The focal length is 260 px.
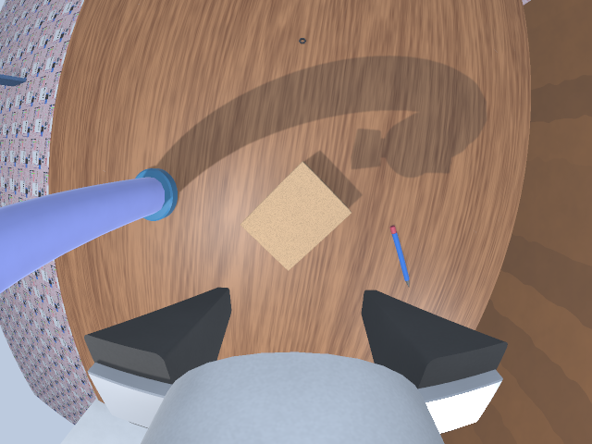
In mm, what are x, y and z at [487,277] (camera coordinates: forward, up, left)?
(411, -108, -375)

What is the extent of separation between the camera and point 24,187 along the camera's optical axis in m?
1.432

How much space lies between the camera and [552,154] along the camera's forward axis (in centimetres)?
34.8

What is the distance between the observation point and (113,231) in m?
0.432

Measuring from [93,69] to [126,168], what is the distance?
9.63 inches

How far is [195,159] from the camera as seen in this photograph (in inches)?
15.52

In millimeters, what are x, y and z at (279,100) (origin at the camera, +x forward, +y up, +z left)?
(368, 184, 25)

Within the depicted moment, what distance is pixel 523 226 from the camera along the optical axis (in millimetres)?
438

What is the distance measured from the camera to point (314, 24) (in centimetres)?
33.5

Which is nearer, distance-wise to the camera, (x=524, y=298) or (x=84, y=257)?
(x=524, y=298)

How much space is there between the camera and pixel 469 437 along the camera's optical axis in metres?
0.386

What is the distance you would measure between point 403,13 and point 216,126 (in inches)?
14.70

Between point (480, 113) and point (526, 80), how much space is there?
0.167m

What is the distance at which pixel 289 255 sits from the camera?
350 mm

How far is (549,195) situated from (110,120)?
2.913 ft

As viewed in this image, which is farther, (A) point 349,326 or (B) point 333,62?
(A) point 349,326

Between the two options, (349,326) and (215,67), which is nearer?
(215,67)
